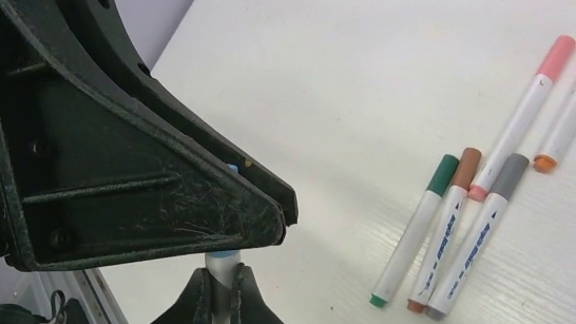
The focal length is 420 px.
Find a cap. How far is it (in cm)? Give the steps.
Location: (514, 169)
Endpoints: (500, 194), (521, 155)
Size in the image = sqrt((521 - 500)**2 + (194 - 155)**2) = 44 px
Physical size ~ 2.9 cm
Distance from the camera = focal length * physical size / size in the image = 420 * 2.9 / 44 = 27.7 cm
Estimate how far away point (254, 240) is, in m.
0.128
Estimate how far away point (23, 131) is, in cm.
12.9
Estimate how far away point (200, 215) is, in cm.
13.0
